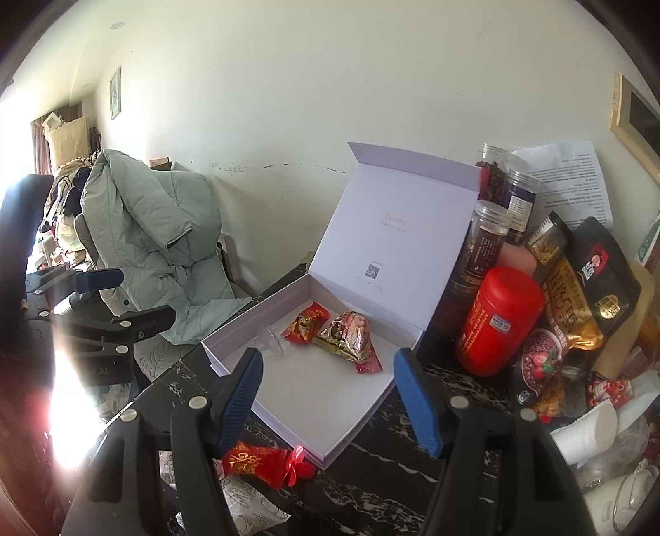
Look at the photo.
Is it correct to say that the red canister sits nearer to the camera than the red candy packet near x=308, y=323?
[A] no [B] yes
=> [B]
Does a leftward nudge carry the red canister away from the centre or toward the centre of the image?
[A] away from the centre [B] toward the centre
=> [B]
To push the red canister toward the red candy packet near x=308, y=323, which side of the red canister does my hand go on, left or right, from the camera's view?
[A] right [B] left
=> [A]
First claim: the red candy packet near x=308, y=323 is closer to the camera than the red canister. Second claim: the red canister is closer to the camera than the red candy packet near x=308, y=323. Which should be rejected, the first claim or the second claim?
[A] the first claim [B] the second claim
=> [A]
